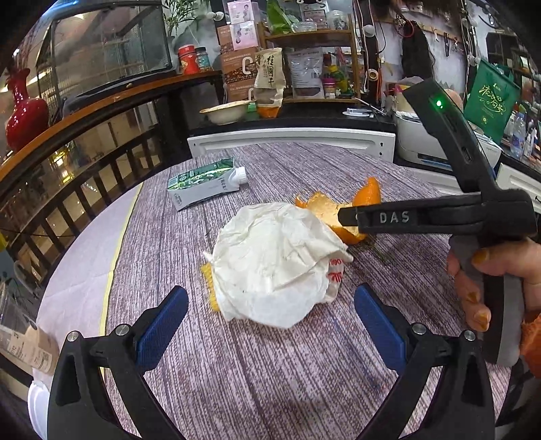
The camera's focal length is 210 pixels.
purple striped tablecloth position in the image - 237,372
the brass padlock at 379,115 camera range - brass padlock not visible
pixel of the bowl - 225,112
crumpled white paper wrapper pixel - 274,264
